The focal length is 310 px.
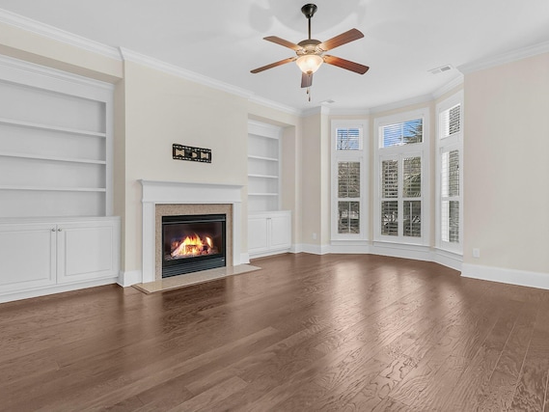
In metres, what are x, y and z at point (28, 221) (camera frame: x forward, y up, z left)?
(3.39, -0.17, 2.68)

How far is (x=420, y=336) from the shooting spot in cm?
252

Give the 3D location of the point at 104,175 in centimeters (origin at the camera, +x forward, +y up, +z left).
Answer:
(431, 43, 235)

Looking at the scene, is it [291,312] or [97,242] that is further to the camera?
[97,242]

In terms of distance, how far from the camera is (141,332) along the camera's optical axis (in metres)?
2.57

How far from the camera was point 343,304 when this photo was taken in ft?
10.8

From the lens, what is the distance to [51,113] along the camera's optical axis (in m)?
3.94

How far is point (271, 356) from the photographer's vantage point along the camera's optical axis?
7.13 ft

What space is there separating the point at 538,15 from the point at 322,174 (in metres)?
3.95

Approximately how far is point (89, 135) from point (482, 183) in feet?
17.9

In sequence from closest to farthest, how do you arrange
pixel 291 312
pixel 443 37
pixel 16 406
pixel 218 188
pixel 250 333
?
pixel 16 406
pixel 250 333
pixel 291 312
pixel 443 37
pixel 218 188

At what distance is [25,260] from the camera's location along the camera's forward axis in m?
3.37

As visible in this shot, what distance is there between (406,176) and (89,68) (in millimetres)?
5455

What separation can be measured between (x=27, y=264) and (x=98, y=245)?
0.74 metres

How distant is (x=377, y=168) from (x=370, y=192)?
52cm

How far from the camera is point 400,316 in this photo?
9.66 feet

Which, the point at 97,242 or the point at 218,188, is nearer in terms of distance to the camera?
the point at 97,242

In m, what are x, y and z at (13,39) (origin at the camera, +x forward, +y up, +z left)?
(3.25, 1.75, 2.73)

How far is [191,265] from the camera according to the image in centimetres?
471

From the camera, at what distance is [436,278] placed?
14.7 feet

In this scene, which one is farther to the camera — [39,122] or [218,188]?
[218,188]

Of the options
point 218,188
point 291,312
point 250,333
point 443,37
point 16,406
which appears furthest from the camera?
point 218,188

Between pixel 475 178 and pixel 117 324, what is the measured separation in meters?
4.78
